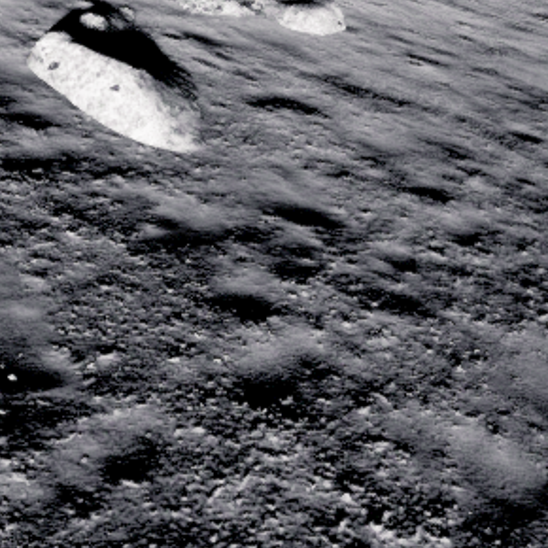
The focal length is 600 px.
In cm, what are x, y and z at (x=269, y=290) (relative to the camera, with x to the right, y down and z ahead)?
(-4, 13, 666)

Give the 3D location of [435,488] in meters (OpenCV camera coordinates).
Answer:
(1.35, 1.72, 5.31)

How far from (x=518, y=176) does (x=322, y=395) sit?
21.7 feet

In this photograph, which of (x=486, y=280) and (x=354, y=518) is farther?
(x=486, y=280)

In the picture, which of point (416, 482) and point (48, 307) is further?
point (48, 307)

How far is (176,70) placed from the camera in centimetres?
992

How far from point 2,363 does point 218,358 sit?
1787 millimetres

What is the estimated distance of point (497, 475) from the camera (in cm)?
556

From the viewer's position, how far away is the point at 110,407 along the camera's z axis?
5181 millimetres

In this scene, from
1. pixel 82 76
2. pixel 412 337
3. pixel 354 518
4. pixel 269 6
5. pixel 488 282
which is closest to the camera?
pixel 354 518

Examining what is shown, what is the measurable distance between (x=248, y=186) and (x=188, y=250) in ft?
5.38

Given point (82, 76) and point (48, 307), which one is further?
point (82, 76)

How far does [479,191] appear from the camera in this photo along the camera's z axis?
31.2 ft

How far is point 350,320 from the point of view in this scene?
660cm

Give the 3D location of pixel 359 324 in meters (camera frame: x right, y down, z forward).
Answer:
(0.93, 0.49, 6.59)

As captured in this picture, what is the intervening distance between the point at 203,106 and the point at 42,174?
308cm

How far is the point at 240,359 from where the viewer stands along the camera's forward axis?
19.2ft

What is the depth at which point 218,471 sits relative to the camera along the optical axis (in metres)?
4.99

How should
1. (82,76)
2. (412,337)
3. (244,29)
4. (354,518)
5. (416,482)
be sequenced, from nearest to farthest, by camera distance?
(354,518)
(416,482)
(412,337)
(82,76)
(244,29)

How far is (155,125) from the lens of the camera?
324 inches

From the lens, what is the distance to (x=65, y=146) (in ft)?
25.4

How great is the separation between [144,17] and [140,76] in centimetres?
369

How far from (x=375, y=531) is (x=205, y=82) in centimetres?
759
